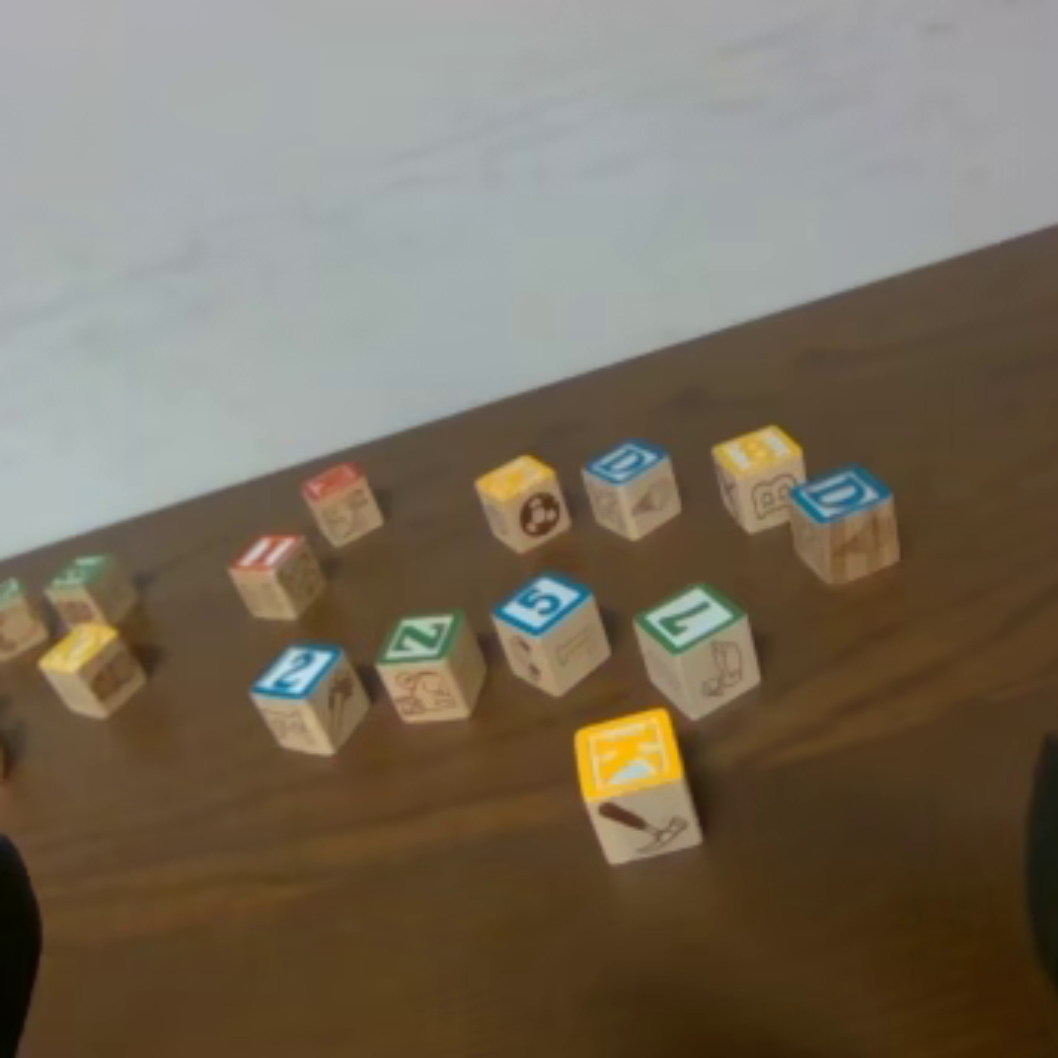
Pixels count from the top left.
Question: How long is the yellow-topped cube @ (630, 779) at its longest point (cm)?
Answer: 4.1 cm

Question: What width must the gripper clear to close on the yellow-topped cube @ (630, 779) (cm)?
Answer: 2.9 cm

